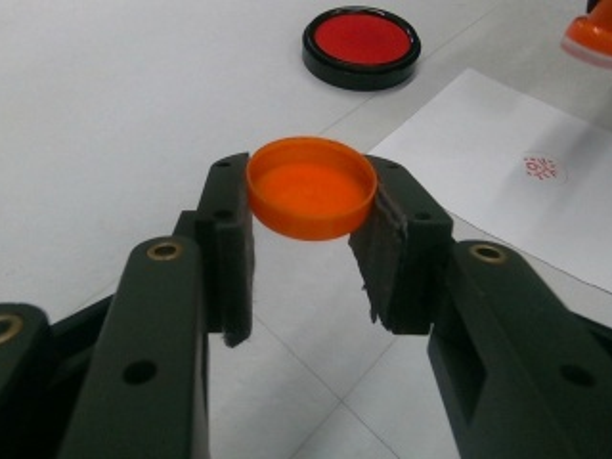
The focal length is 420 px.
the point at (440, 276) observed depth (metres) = 0.08
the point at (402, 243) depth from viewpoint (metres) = 0.08
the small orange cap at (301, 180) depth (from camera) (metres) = 0.08
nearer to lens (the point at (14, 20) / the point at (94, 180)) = point at (94, 180)
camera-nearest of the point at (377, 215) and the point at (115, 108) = point at (377, 215)
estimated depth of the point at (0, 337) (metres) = 0.05
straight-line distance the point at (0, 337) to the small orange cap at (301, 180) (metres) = 0.06
